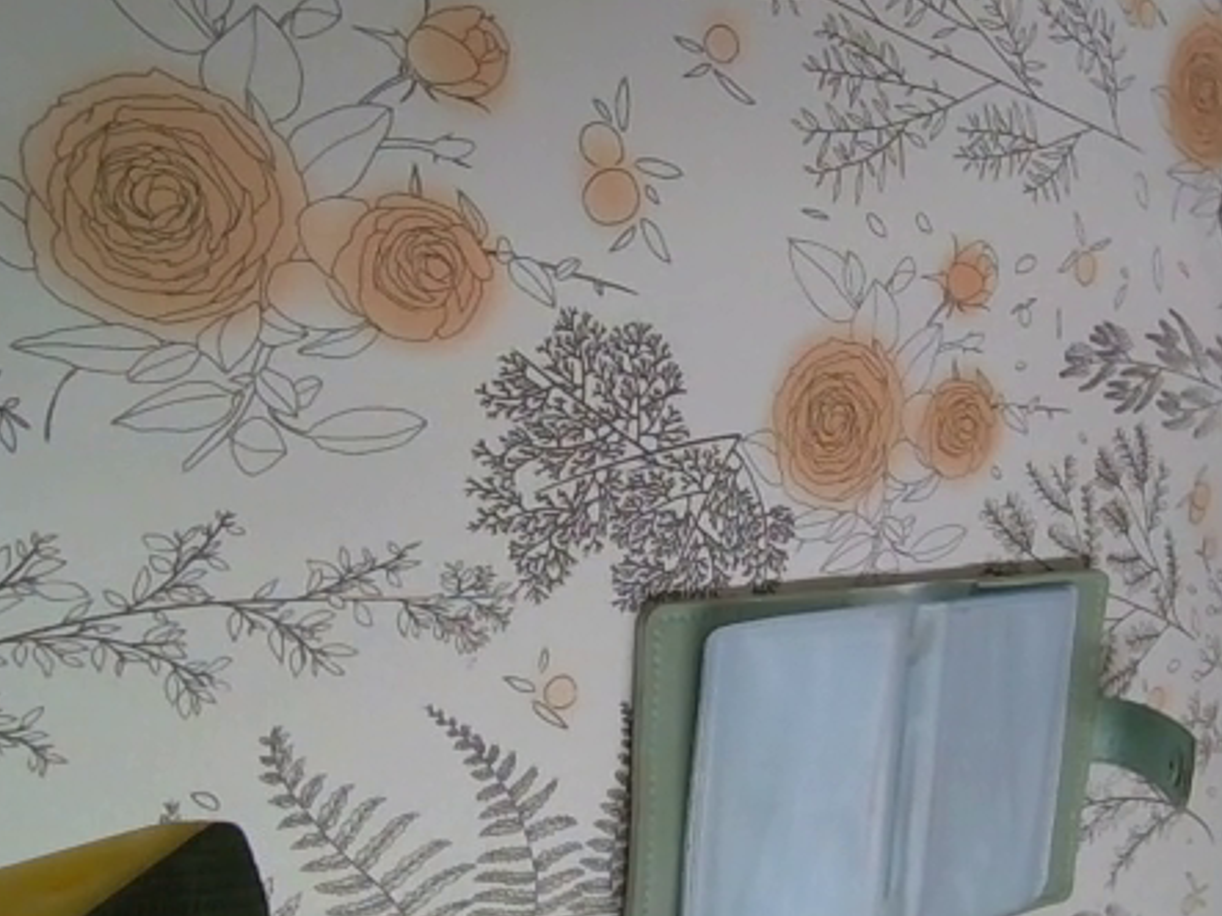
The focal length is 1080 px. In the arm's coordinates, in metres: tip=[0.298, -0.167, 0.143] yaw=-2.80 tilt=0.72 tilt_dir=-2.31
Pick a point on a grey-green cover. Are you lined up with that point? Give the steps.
Grey-green cover: at (663, 831)
Going straight down, the gripper lands at: (345, 592)
Offset right in the picture ≈ 0.063 m
Offset up in the picture ≈ -0.064 m
Picture right, in the arm's axes = (cos(yaw), sin(yaw)) = (cos(-2.80), sin(-2.80)) = (-0.942, -0.335)
Picture up, in the arm's axes = (-sin(yaw), cos(yaw)) = (0.335, -0.942)
Move = offset right × picture right + offset up × picture up = 0.063 × (-0.942, -0.335) + (-0.064) × (0.335, -0.942) = (-0.081, 0.039) m
Goal = tip + move = (0.298, -0.167) + (-0.081, 0.039) = (0.217, -0.128) m
Distance to move = √((-0.081)² + 0.039²) = 0.090 m
Lined up (within 0.02 m)? 0.090 ≥ 0.02, so no
